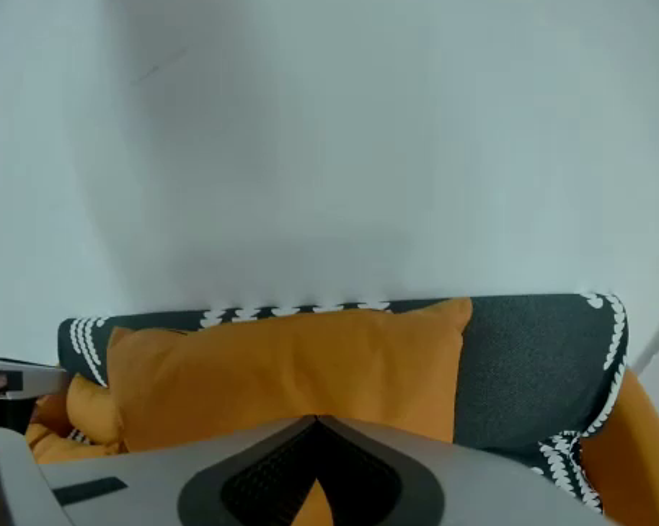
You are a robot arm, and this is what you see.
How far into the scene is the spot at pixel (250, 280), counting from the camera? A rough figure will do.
about 31 centimetres
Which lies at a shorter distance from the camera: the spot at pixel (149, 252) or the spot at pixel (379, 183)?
the spot at pixel (379, 183)
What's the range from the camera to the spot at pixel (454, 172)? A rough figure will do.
about 21 centimetres
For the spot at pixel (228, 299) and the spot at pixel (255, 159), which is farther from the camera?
the spot at pixel (228, 299)
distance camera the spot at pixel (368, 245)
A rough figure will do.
about 26 centimetres
